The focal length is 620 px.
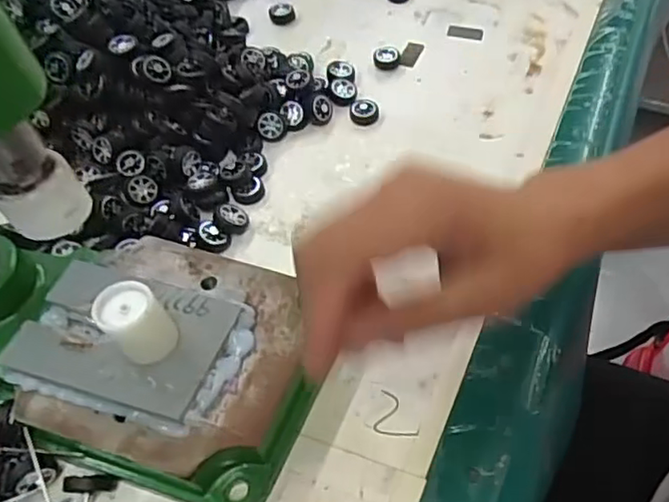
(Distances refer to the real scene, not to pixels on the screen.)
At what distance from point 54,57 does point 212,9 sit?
126 millimetres

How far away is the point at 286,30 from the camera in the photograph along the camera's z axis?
0.505m

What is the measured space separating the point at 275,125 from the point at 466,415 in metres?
0.235

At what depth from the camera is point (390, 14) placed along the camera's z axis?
50.8 cm

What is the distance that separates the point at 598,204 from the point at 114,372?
233 millimetres

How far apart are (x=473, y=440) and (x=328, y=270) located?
13.4cm

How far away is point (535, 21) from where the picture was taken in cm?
48.8

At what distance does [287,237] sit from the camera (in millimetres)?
384

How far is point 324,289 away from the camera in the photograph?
21.8 centimetres

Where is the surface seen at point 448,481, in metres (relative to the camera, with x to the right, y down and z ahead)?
(0.055, 0.110, 0.283)

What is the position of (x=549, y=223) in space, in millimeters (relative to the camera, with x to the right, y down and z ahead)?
(92, -11, 249)

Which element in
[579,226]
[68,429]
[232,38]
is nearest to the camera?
[579,226]

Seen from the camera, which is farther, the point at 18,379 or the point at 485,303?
the point at 18,379

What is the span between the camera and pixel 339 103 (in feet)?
1.454

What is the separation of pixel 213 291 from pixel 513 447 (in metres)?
0.172

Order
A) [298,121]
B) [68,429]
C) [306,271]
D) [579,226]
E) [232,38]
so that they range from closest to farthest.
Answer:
[306,271], [579,226], [68,429], [298,121], [232,38]

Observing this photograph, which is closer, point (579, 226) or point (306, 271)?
point (306, 271)

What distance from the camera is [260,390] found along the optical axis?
0.963 ft

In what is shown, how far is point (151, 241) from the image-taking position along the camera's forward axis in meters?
0.356

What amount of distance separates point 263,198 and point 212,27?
16.8 cm

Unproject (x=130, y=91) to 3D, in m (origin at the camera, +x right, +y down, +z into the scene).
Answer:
(-0.125, -0.101, 0.435)

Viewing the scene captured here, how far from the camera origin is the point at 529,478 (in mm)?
292

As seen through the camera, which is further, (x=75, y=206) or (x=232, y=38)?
(x=232, y=38)
